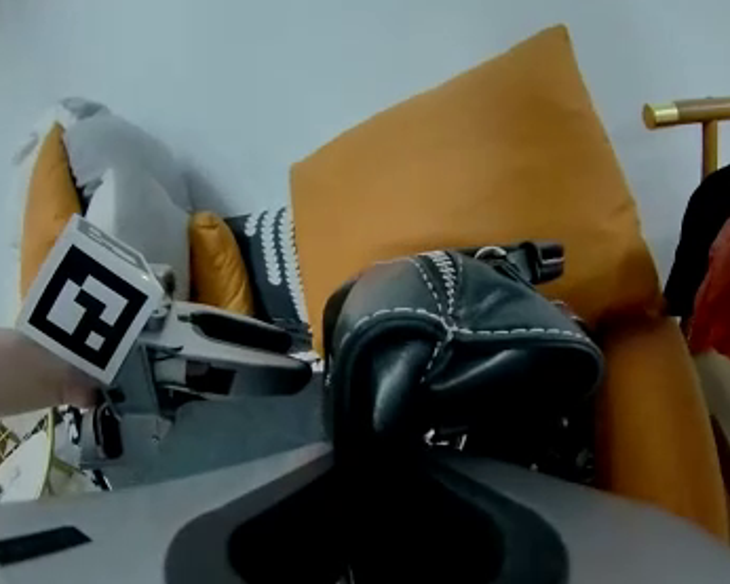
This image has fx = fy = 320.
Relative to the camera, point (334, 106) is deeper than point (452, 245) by 17 centimetres.
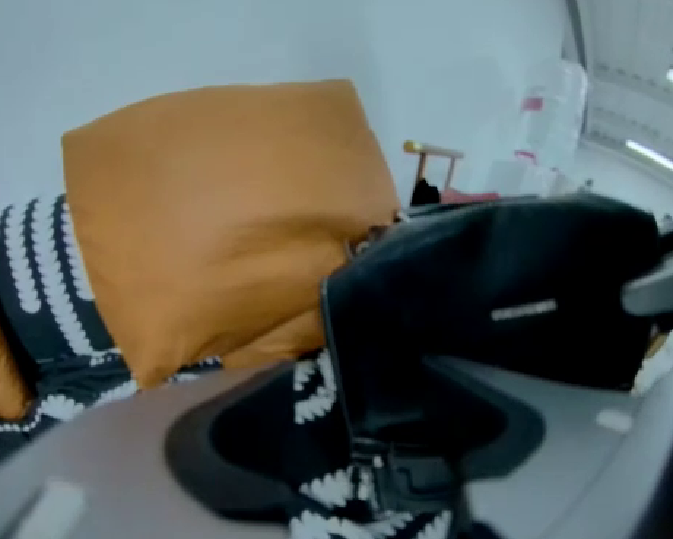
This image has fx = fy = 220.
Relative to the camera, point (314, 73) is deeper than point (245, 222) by 9 centimetres.
